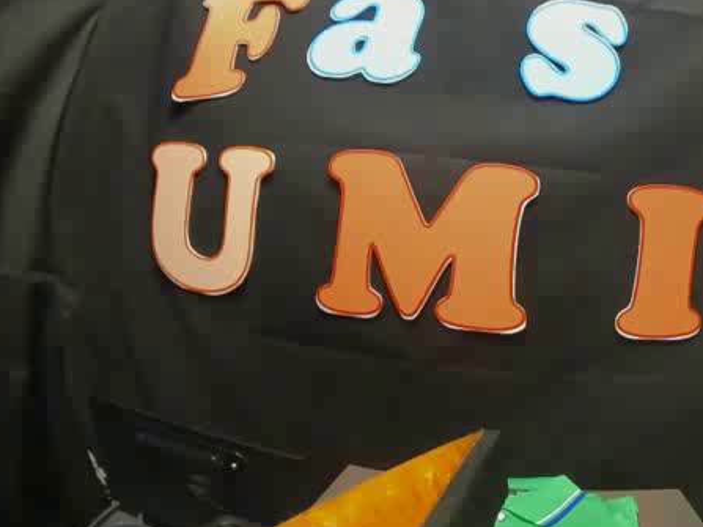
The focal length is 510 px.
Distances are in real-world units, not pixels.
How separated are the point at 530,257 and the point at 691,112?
454mm

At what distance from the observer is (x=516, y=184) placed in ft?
2.788

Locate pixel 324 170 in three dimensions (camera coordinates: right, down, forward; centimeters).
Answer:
(-5.9, -19.4, 96.8)

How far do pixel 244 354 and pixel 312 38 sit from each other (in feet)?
2.434

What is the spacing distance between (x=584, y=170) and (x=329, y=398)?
68.6cm

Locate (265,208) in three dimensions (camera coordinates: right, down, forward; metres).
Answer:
(-0.181, -0.114, 1.002)

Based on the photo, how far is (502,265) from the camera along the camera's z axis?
0.850 meters

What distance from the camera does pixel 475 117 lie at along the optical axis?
88.6 centimetres

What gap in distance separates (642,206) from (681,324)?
0.262 meters

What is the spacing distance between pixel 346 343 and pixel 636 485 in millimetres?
616

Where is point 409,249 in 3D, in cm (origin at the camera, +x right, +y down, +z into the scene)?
(10.5, -2.9, 90.1)

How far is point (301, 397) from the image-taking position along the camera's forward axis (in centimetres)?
96.9

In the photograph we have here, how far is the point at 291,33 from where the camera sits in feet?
3.402

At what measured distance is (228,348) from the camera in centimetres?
102.5

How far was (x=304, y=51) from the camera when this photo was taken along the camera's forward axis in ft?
3.344

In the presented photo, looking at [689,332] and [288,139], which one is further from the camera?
[288,139]

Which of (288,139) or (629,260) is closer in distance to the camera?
(629,260)

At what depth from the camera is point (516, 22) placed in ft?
2.897

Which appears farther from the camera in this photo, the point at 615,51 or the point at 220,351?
the point at 220,351

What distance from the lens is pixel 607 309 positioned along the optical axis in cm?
79.4

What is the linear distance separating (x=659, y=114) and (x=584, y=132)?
0.159m
